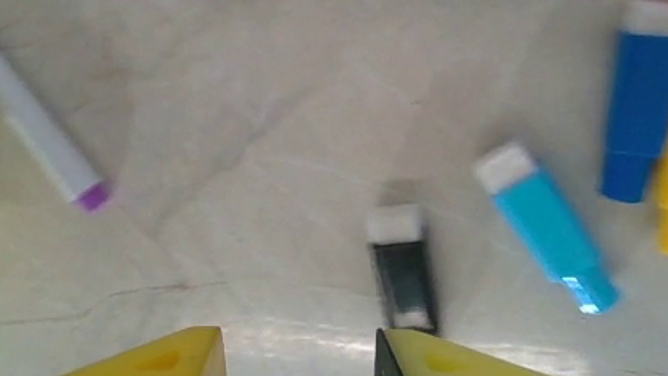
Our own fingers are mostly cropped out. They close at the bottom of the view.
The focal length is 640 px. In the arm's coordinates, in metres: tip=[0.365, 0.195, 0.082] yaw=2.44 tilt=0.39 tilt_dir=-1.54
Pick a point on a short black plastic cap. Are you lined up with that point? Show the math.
Short black plastic cap: pixel (404, 270)
Going straight down, the gripper lands at: (373, 217)
Offset right in the image ≈ 0.009 m
Offset up in the image ≈ -0.011 m
Image right, in the arm's axes = (cos(yaw), sin(yaw)) = (cos(2.44), sin(2.44)) = (-0.764, 0.645)
Image up, in the arm's axes = (-sin(yaw), cos(yaw)) = (-0.645, -0.764)
Move = offset right · image right + offset up · image up = 0.009 · (-0.764, 0.645) + (-0.011) · (-0.645, -0.764) = (0.000, 0.014) m
Goal = tip + move = (0.365, 0.195) + (0.000, 0.014) = (0.365, 0.209) m
Length of the move = √(0.000² + 0.014²) = 0.014 m
Lined up (within 0.02 m)? 0.014 < 0.02, so yes
